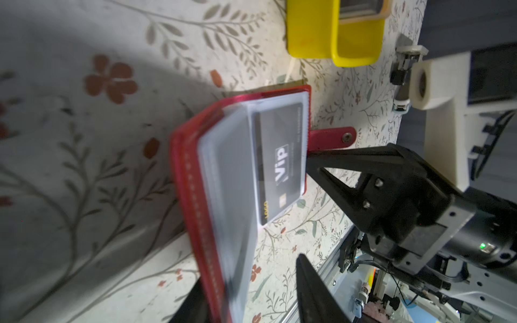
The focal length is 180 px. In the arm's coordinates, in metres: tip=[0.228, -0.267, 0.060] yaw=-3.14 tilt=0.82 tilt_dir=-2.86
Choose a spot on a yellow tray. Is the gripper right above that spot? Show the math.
Yellow tray: at (313, 37)
Spot straight below the gripper: (214, 229)
Offset right in the image ≈ 0.061 m
Offset up in the image ≈ 0.115 m
Image right, in the arm's axes = (cos(yaw), sin(yaw)) = (cos(-3.14), sin(-3.14)) = (-1.000, -0.002)
Image up, in the arm's axes = (-sin(yaw), cos(yaw)) = (0.002, -1.000)
Move = offset right × image right + offset up × image up = 0.061 × (-1.000, -0.002) + 0.115 × (0.002, -1.000) = (-0.061, -0.115) m
Target = tip + move = (0.228, -0.267) + (-0.061, -0.115) = (0.167, -0.382) m
Length of the move = √((-0.061)² + (-0.115)²) = 0.130 m
Lined up (within 0.02 m)? 0.130 ≥ 0.02, so no
